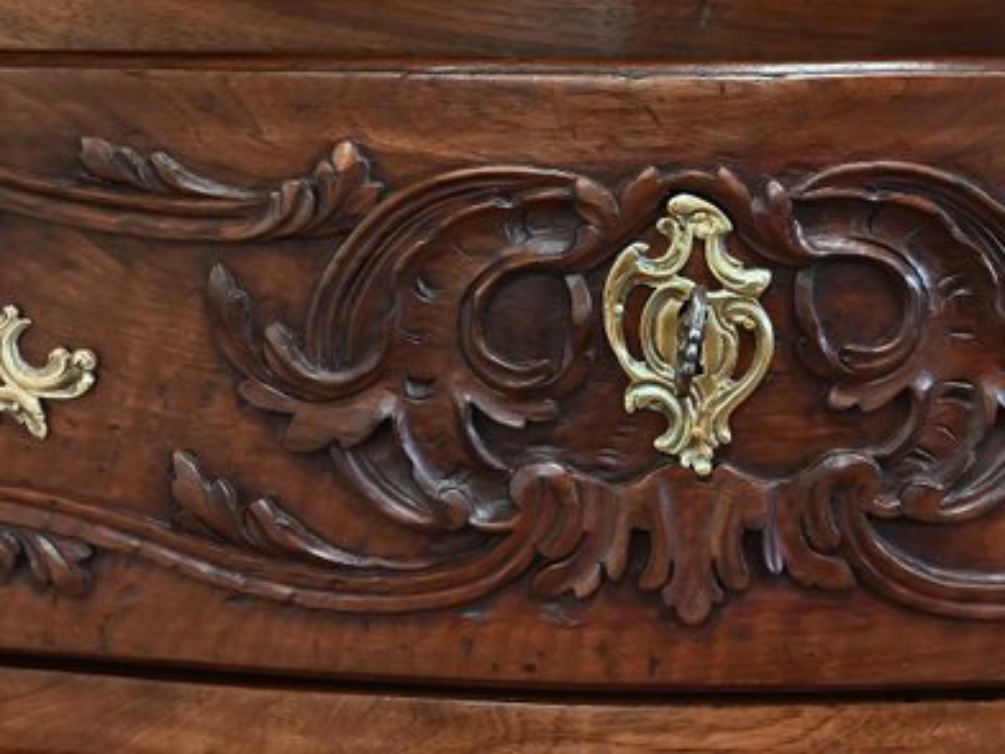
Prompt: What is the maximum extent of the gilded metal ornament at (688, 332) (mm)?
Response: 109 mm

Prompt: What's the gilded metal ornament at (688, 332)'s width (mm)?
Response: 64 mm

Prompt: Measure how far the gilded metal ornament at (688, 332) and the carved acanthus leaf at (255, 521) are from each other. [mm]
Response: 196 mm

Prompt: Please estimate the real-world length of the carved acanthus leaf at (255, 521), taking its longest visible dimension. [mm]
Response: 106 mm

